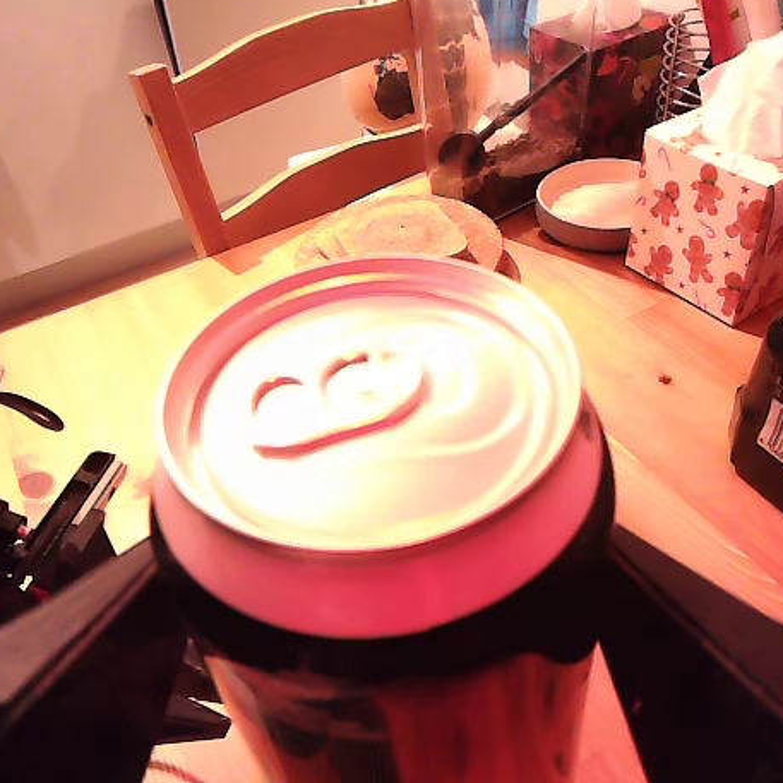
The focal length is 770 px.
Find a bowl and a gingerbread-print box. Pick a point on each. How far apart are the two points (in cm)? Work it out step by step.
Bowl: pixel (586, 199), depth ≈ 72.7 cm
Gingerbread-print box: pixel (732, 227), depth ≈ 55.7 cm
Difference across the image ≈ 8.3 cm
Depth difference = 72.7 - 55.7 = 17.0 cm
Straight-line distance = √(difference across the image² + depth difference²) = √(8.3² + 17.0²) = 18.9 cm
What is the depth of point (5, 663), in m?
0.084
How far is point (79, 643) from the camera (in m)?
0.089
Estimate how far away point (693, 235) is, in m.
0.592
